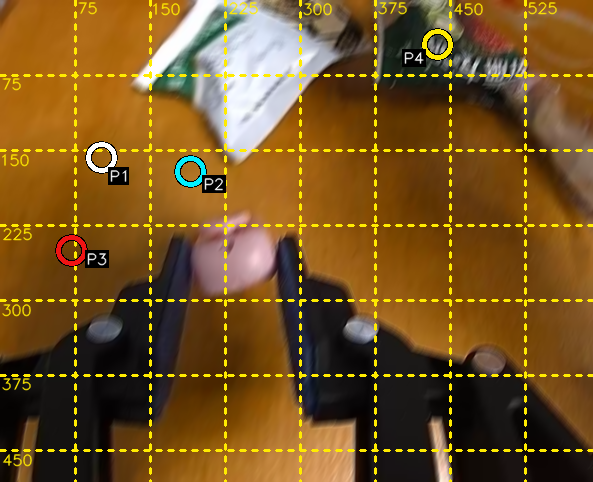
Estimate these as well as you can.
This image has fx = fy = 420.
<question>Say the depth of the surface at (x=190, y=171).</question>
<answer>roughly 7.6 inches</answer>
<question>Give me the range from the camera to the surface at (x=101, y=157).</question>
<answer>roughly 7.6 inches</answer>
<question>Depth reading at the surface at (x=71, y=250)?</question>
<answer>roughly 6.9 inches</answer>
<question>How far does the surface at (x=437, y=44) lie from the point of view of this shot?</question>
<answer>roughly 7.2 inches</answer>
